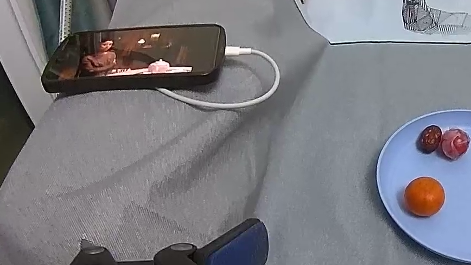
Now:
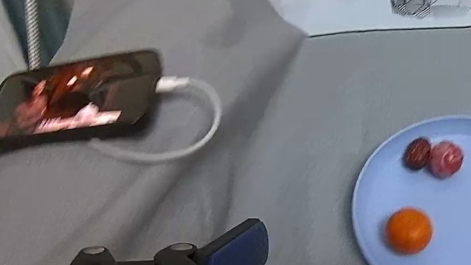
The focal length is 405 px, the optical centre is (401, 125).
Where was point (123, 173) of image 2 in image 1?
[191, 116]
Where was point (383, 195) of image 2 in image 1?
[401, 170]
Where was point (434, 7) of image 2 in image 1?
[441, 26]
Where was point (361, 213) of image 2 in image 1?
[383, 182]
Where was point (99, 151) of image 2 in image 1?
[169, 96]
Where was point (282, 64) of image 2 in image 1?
[309, 62]
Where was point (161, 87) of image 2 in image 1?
[228, 52]
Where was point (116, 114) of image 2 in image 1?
[187, 68]
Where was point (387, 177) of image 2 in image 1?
[404, 156]
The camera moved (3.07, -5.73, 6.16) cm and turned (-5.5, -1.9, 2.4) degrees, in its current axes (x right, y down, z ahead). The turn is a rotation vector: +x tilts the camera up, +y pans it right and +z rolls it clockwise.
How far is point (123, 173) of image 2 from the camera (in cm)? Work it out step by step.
Match in image 1: (191, 116)
Lens distortion: too large to triangulate
Depth by eye: about 21.3 cm
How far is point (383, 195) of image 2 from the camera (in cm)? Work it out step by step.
Match in image 1: (401, 170)
Lens distortion: small
Corrected for the turn = (401, 170) rotated by (5.5, 1.9, -2.4) degrees = (415, 131)
Parallax in y = 131 - 195 = -64 px
Pixels from centre = 131 - 125 = 6 px
Depth = (focal length * move down - pixels from centre * move ahead) / parallax = (405 * (-5.73) - 6 * 6.16) / (-64) = (-2320.65 - 36.96) / (-64) = -2357.61 / (-64) = 36.8 cm
